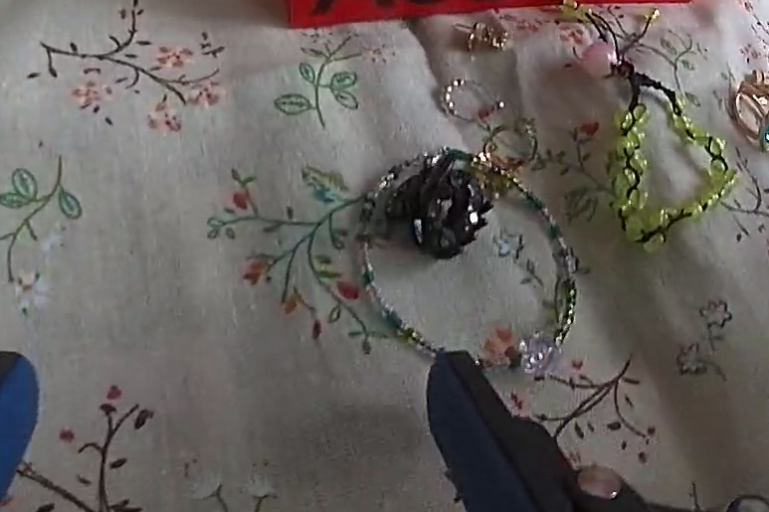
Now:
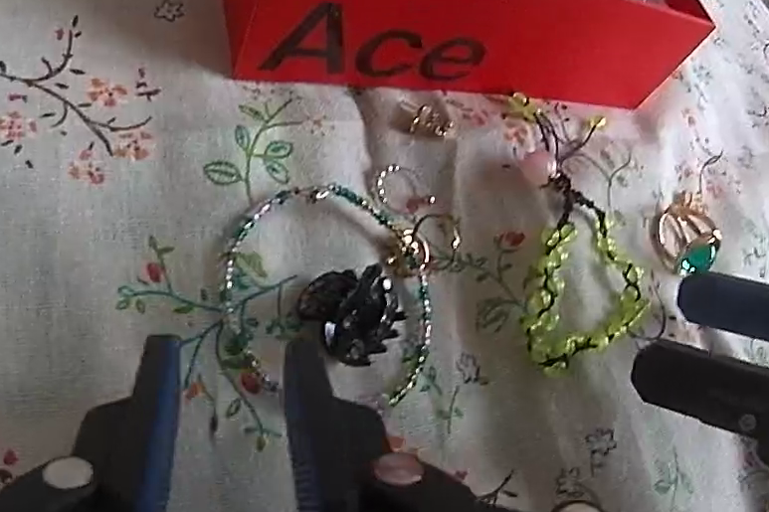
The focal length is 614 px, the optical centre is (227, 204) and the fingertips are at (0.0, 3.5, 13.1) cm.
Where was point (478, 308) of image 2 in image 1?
[566, 200]
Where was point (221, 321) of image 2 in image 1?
[310, 234]
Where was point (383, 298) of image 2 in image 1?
[465, 187]
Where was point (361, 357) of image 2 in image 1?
[453, 247]
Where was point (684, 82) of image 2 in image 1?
out of view
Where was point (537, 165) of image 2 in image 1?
[597, 57]
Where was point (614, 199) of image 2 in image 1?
[683, 81]
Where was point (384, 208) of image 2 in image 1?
[456, 119]
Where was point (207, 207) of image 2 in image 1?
[282, 136]
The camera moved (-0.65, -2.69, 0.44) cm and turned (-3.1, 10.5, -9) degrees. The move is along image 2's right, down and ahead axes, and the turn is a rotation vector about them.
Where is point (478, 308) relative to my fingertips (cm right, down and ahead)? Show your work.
In image 1: (566, 200)
Lens distortion: noticeable, but triangulation still works here
Corrected for the turn = (566, 200) rotated by (3.1, -10.5, 9) degrees = (431, 209)
Shift in y = 209 - 308 = -99 px
Pixels from centre = 209 - 204 = 5 px
Depth = (focal length * move down - pixels from centre * move ahead) / shift = (614 * (-2.69) - 5 * 0.44) / (-99) = (-1651.66 - 2.2) / (-99) = -1653.86 / (-99) = 16.7 cm
Right of the camera ≈ 7.3 cm
Down from the camera ≈ 3.1 cm
Offset = (right, down, depth) - fingertips = (7.3, 3.1, 16.7) - (0.0, 3.5, 13.1) = (7.3, -0.4, 3.6) cm
Between the fingers? no
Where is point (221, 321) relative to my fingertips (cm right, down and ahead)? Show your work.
In image 1: (310, 234)
Lens distortion: small
Corrected for the turn = (310, 234) rotated by (3.1, -10.5, 9) degrees = (194, 204)
Shift in y = 204 - 321 = -117 px
Pixels from centre = 204 - 204 = 0 px
Depth = (focal length * move down - pixels from centre * move ahead) / shift = (614 * (-2.69) - 0 * 0.44) / (-117) = (-1651.66 - 0) / (-117) = -1651.66 / (-117) = 14.1 cm
Right of the camera = (x - centre x) * depth / focal length = (221 - 227) * 14.1 / 614 = -0.1 cm
Down from the camera = (y - centre y) * depth / focal length = (321 - 204) * 14.1 / 614 = 2.7 cm
Offset = (right, down, depth) - fingertips = (-0.1, 2.7, 14.1) - (0.0, 3.5, 13.1) = (-0.1, -0.8, 1.0) cm
Between the fingers? maybe
